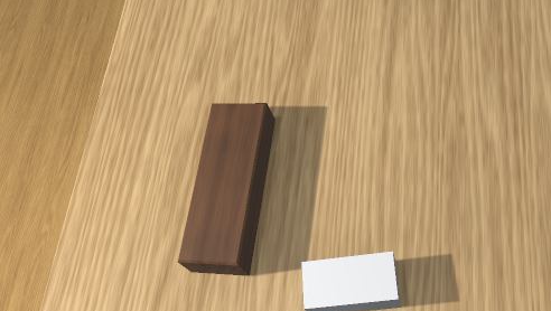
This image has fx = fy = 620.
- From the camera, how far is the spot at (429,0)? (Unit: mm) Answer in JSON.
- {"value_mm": 489}
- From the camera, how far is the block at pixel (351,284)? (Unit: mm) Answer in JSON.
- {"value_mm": 380}
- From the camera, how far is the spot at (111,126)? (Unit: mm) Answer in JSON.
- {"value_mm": 514}
